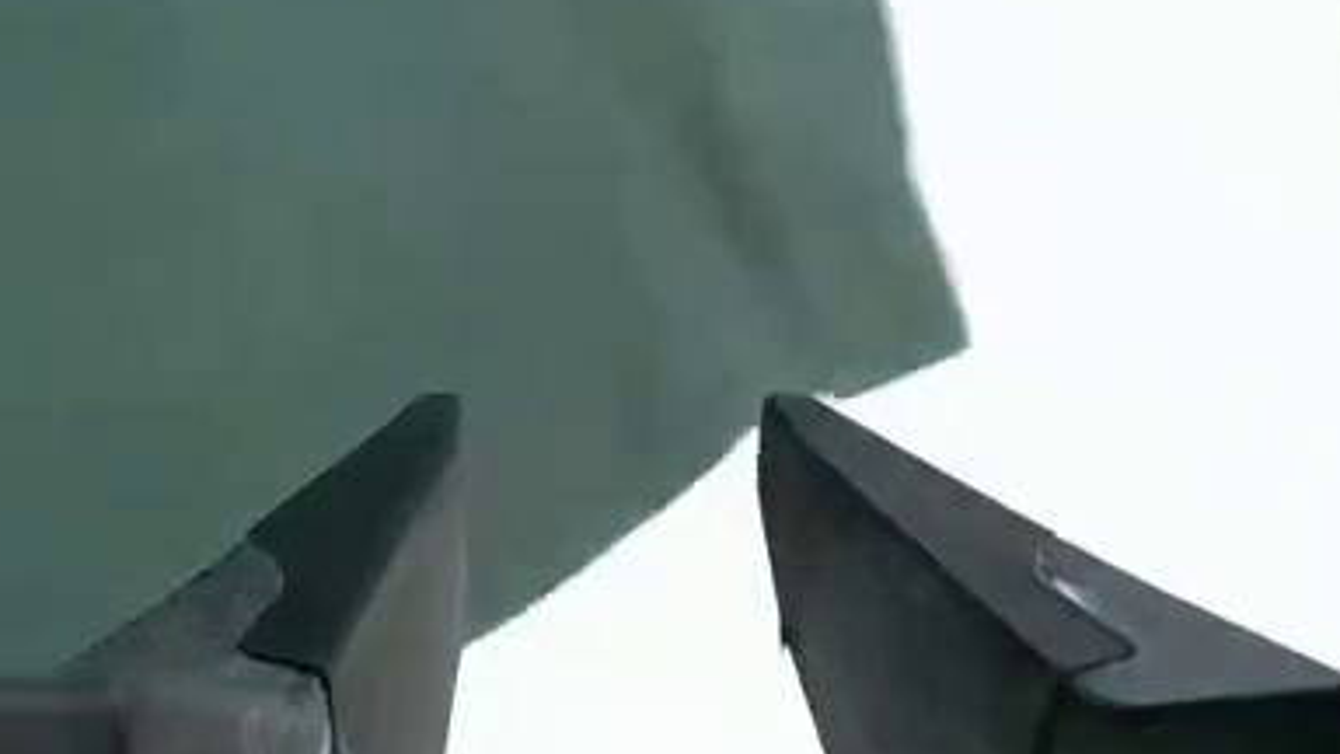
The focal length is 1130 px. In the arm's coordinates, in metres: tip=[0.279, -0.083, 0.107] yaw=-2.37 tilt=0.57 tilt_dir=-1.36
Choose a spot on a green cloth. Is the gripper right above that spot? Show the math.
Green cloth: pixel (130, 36)
Where the gripper would land: (396, 433)
Gap right in the picture ≈ -0.047 m
Gap up in the picture ≈ 0.064 m
Picture right, in the arm's axes = (cos(yaw), sin(yaw)) = (cos(-2.37), sin(-2.37)) = (-0.717, -0.697)
Picture up, in the arm's axes = (-sin(yaw), cos(yaw)) = (0.697, -0.717)
Move = gap right * picture right + gap up * picture up = -0.047 * (-0.717, -0.697) + 0.064 * (0.697, -0.717) = (0.078, -0.013) m
New position = tip + move = (0.279, -0.083) + (0.078, -0.013) = (0.357, -0.096) m
Length of the move = sqrt(0.078^2 + (-0.013)^2) = 0.079 m
Lined up (within 0.02 m)? 0.079 >= 0.02, so no
